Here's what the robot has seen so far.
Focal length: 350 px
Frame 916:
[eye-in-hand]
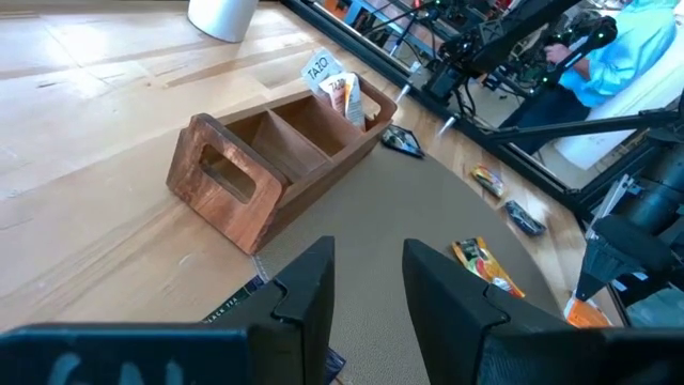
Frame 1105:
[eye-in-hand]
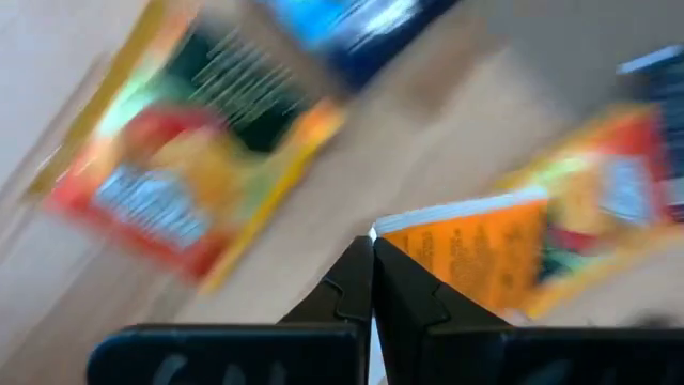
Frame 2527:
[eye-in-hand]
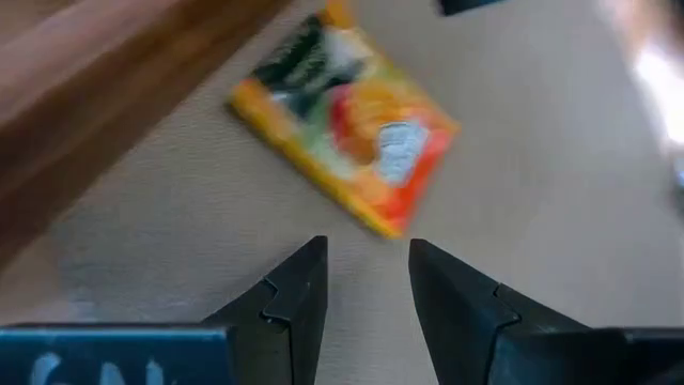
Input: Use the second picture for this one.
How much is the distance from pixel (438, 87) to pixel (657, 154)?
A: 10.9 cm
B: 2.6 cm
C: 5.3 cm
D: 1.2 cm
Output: A
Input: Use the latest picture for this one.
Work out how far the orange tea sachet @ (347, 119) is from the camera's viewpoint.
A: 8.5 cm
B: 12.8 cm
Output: B
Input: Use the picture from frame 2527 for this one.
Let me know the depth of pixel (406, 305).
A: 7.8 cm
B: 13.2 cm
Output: B
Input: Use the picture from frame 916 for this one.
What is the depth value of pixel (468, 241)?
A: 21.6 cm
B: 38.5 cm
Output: B
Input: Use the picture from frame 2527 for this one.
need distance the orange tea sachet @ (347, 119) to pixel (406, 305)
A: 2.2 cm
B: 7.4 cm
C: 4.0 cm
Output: B
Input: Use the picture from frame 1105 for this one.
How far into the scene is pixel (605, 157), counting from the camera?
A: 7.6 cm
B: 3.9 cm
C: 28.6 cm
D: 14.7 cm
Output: D
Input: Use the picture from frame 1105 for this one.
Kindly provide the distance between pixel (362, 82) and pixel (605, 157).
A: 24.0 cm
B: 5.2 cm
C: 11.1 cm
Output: C
